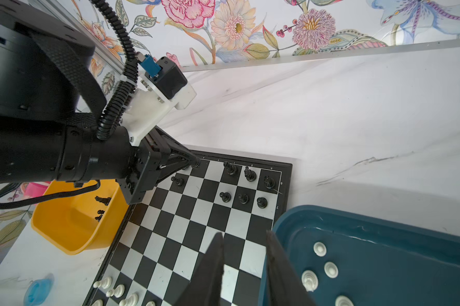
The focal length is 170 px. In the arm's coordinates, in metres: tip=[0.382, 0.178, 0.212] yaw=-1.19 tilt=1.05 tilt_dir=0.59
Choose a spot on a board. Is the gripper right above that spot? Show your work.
Board: at (170, 226)
Going straight down, the gripper lands at: (286, 249)
Error right in the picture: about -0.199 m
Error up in the picture: about 0.036 m
Picture right, in the arm's axes = (cos(yaw), sin(yaw)) = (cos(-1.19), sin(-1.19)) = (0.372, -0.928)
Picture up, in the arm's axes = (-sin(yaw), cos(yaw)) = (0.928, 0.372)
Move = error right * picture right + error up * picture up = -0.199 * (0.372, -0.928) + 0.036 * (0.928, 0.372) = (-0.041, 0.198) m
New position = tip + move = (0.382, 0.178) + (-0.041, 0.198) = (0.341, 0.376) m
Length of the move = sqrt((-0.041)^2 + 0.198^2) = 0.202 m
Lined up (within 0.02 m)? 0.202 >= 0.02, so no
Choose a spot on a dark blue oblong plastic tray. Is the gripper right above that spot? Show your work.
Dark blue oblong plastic tray: at (405, 265)
Going straight down, the gripper lands at: (286, 249)
Error right in the picture: about 0.136 m
Error up in the picture: about -0.018 m
Picture right, in the arm's axes = (cos(yaw), sin(yaw)) = (cos(-1.19), sin(-1.19)) = (0.372, -0.928)
Picture up, in the arm's axes = (-sin(yaw), cos(yaw)) = (0.928, 0.372)
Move = error right * picture right + error up * picture up = 0.136 * (0.372, -0.928) + (-0.018) * (0.928, 0.372) = (0.034, -0.133) m
New position = tip + move = (0.382, 0.178) + (0.034, -0.133) = (0.416, 0.045) m
Length of the move = sqrt(0.034^2 + (-0.133)^2) = 0.137 m
Lined up (within 0.02 m)? 0.137 >= 0.02, so no
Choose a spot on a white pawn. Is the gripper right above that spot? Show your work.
White pawn: at (104, 283)
Going straight down, the gripper lands at: (286, 249)
Error right in the picture: about -0.310 m
Error up in the picture: about -0.044 m
Picture right, in the arm's axes = (cos(yaw), sin(yaw)) = (cos(-1.19), sin(-1.19)) = (0.372, -0.928)
Picture up, in the arm's axes = (-sin(yaw), cos(yaw)) = (0.928, 0.372)
Move = error right * picture right + error up * picture up = -0.310 * (0.372, -0.928) + (-0.044) * (0.928, 0.372) = (-0.156, 0.271) m
New position = tip + move = (0.382, 0.178) + (-0.156, 0.271) = (0.226, 0.449) m
Length of the move = sqrt((-0.156)^2 + 0.271^2) = 0.313 m
Lined up (within 0.02 m)? 0.313 >= 0.02, so no
